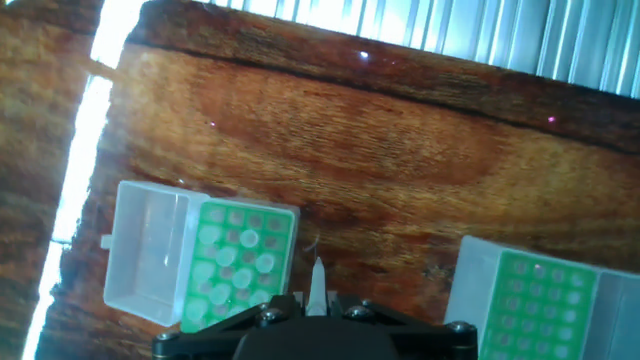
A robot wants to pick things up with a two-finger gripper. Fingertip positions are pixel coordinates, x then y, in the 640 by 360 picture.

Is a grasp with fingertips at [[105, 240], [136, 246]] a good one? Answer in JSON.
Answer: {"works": true}

